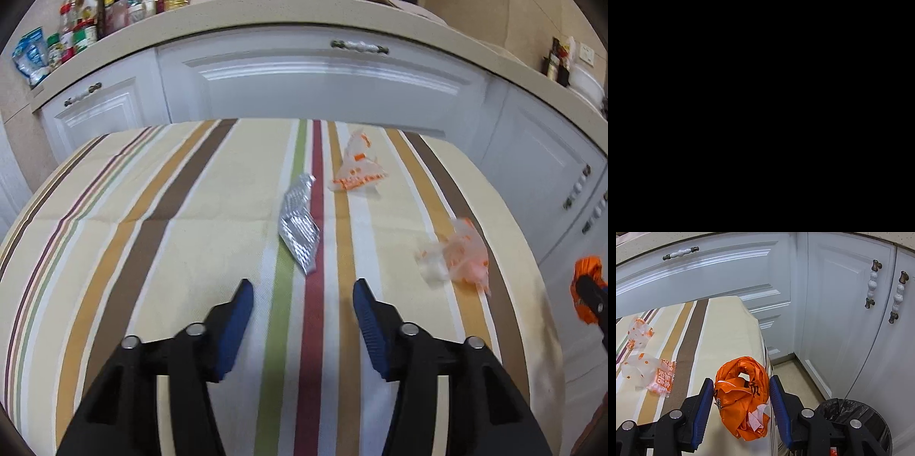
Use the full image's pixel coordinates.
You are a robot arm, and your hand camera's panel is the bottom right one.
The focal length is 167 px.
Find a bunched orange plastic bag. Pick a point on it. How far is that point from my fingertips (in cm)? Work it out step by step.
Where the fingertips would meet: pixel (742, 387), depth ≈ 12.9 cm
Bunched orange plastic bag: pixel (742, 397), depth ≈ 10.2 cm
Forward = object depth - fingertip depth = 10.2 - 12.9 = -2.7 cm
Right of the fingertips ≈ 0.0 cm
Down from the fingertips ≈ 0.0 cm
Total distance = √(forward² + right² + down²) = √((-2.7)² + 0.0² + 0.0²) = 2.7 cm
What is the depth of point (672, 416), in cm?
7.3
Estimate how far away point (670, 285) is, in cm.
51.1
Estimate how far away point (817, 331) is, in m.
0.606
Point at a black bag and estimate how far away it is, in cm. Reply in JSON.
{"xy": [862, 411], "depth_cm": 32.6}
